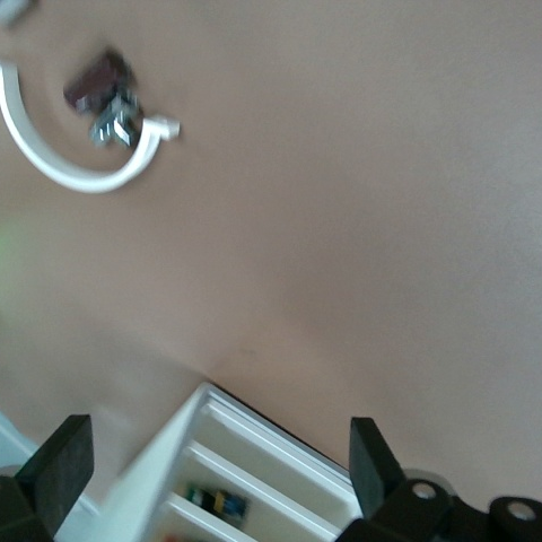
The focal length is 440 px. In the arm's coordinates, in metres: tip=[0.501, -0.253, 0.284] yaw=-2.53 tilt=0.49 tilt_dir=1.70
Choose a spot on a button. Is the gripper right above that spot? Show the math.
Button: pixel (213, 503)
Spot straight below the gripper: (311, 190)
Offset right in the picture ≈ -0.087 m
Offset up in the picture ≈ -0.369 m
Picture right, in the arm's axes = (cos(yaw), sin(yaw)) = (cos(-2.53), sin(-2.53)) = (-0.819, -0.574)
Picture up, in the arm's axes = (-sin(yaw), cos(yaw)) = (0.574, -0.819)
Move = offset right × picture right + offset up × picture up = -0.087 × (-0.819, -0.574) + (-0.369) × (0.574, -0.819) = (-0.141, 0.352) m
New position = tip + move = (0.501, -0.253) + (-0.141, 0.352) = (0.360, 0.099) m
Length of the move = √((-0.141)² + 0.352²) = 0.379 m
Lined up (within 0.02 m)? 0.379 ≥ 0.02, so no
